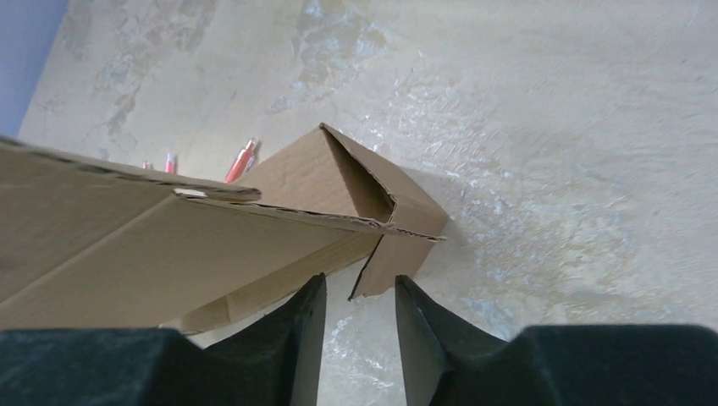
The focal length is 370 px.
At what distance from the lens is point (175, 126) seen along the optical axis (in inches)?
15.10

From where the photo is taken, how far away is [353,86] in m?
0.28

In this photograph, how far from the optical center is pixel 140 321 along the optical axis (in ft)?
0.59

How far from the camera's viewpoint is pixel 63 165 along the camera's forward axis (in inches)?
2.80

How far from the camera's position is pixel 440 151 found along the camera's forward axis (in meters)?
0.24

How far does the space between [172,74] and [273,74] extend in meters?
0.15

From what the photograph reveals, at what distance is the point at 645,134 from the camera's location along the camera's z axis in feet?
0.62

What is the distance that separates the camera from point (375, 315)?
0.24 meters

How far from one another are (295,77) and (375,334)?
0.718ft

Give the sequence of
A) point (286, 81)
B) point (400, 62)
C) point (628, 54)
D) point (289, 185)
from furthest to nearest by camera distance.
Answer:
1. point (286, 81)
2. point (400, 62)
3. point (628, 54)
4. point (289, 185)

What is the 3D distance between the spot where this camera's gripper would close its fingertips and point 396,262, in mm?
46

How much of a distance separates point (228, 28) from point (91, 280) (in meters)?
0.33

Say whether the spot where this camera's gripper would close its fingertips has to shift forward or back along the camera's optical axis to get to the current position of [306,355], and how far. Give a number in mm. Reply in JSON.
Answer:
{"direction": "back", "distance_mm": 49}

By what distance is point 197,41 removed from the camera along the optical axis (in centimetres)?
39.4

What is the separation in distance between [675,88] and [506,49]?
91mm

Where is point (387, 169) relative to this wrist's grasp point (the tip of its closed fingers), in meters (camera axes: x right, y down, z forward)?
(0.013, -0.046, 0.045)

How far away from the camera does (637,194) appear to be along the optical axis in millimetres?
185

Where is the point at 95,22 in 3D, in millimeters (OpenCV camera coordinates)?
(-394, -270, 528)

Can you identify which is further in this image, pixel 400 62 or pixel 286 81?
pixel 286 81

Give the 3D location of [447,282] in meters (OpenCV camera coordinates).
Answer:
(0.049, 0.045, 0.222)

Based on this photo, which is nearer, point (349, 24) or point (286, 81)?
point (349, 24)

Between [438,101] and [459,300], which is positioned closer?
[459,300]

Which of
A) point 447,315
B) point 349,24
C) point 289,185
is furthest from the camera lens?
point 349,24

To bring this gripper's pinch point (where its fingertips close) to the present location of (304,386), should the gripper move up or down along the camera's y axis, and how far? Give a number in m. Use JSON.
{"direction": "down", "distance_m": 0.021}

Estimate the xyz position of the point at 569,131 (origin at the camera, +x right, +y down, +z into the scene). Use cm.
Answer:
(11.4, -4.3, 20.5)

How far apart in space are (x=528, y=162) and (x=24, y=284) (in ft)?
0.75

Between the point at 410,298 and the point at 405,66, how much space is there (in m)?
0.20
